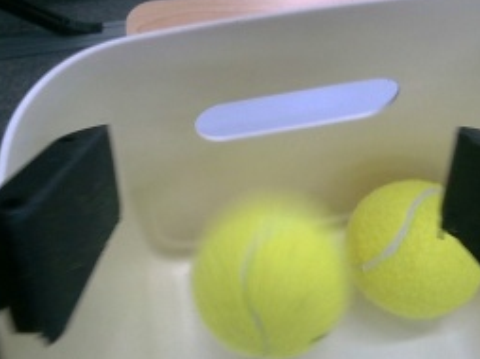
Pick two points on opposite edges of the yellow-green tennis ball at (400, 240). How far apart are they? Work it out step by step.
Real size ≈ 6.2 cm
Edge pixels: (376, 192), (439, 315)
Apparent size = √((439 − 376)² + (315 − 192)²) = 138 px
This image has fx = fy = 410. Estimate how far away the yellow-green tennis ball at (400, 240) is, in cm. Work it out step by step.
Depth = focal length × real size / apparent size = 410 × 6.2 / 138 = 18.4 cm
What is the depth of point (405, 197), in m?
0.18
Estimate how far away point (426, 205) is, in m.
0.18
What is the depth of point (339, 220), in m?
0.23
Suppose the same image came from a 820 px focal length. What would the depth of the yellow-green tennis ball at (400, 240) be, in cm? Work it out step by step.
Depth = focal length × real size / apparent size = 820 × 6.2 / 138 = 36.8 cm
